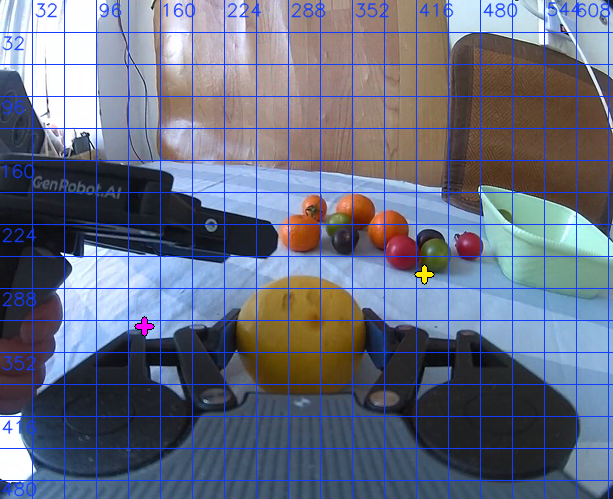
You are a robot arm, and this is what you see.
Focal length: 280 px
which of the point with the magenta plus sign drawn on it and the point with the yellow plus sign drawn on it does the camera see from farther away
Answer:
point with the yellow plus sign drawn on it
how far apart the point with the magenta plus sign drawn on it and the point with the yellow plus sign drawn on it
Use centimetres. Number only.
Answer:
22.6
